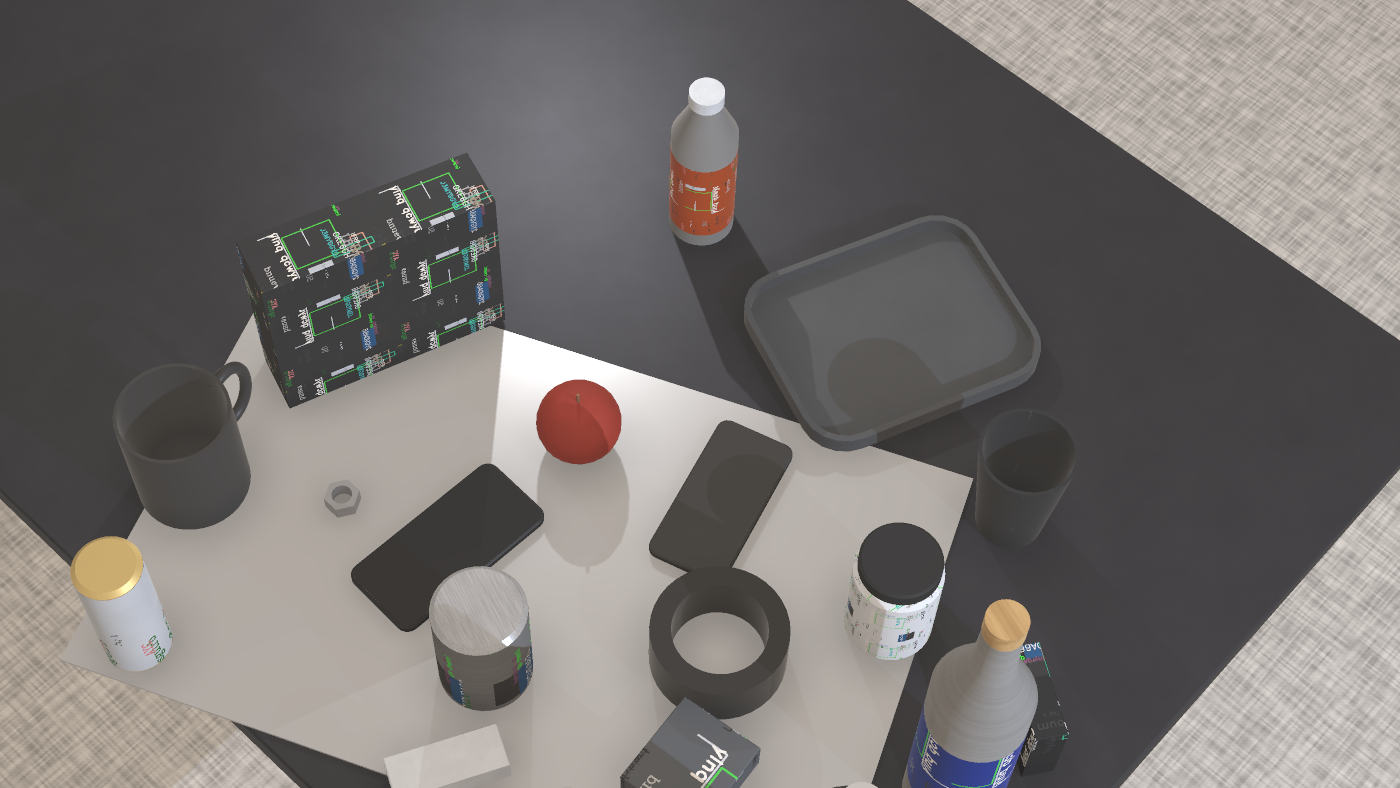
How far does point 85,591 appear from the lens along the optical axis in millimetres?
1642

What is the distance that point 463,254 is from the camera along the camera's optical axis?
5.994 ft

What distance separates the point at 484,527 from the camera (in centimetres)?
182.0

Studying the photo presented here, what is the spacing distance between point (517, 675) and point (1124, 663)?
1.585ft

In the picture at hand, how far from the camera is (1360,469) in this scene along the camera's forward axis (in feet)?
6.180

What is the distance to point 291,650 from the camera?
69.55 inches

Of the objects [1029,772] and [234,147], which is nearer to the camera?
[1029,772]

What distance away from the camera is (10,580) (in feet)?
8.601

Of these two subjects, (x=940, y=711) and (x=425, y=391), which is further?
(x=425, y=391)

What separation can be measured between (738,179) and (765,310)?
0.484 feet

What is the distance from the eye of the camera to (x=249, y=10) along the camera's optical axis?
2115mm

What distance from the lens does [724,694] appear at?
5.596ft

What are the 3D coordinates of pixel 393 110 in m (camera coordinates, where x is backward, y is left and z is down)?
(-2.056, 0.282, -0.260)

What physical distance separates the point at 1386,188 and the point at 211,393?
1.784 m

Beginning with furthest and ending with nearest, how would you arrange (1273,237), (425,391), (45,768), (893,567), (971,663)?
1. (1273,237)
2. (45,768)
3. (425,391)
4. (893,567)
5. (971,663)

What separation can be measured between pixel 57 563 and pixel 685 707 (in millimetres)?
1182

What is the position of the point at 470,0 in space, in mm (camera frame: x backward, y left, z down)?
(-2129, 218, -374)
